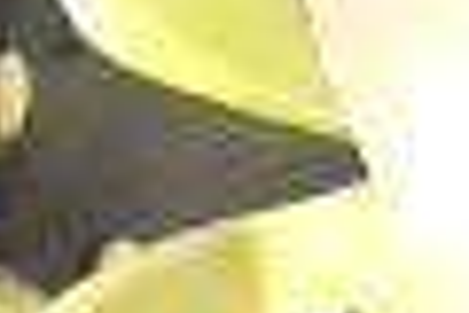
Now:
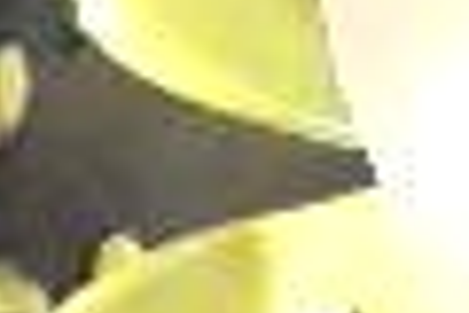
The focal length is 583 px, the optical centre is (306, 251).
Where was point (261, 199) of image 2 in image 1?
[257, 200]
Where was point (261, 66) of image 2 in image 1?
[255, 64]
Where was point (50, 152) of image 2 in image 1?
[53, 158]
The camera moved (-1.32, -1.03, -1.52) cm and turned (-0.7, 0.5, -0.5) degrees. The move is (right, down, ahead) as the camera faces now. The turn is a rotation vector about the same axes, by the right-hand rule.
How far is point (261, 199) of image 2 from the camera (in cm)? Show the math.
Match in image 1: (257, 200)
Lens distortion: small
Corrected for the turn = (257, 200) rotated by (0.7, -0.5, 0.5) degrees = (252, 192)
Parallax in x = 252 - 261 = -9 px, too small to triangulate
Depth by eye ≈ 158.9 cm
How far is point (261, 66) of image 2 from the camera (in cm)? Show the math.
Match in image 1: (255, 64)
Lens distortion: too large to triangulate
Depth by eye ≈ 56.4 cm
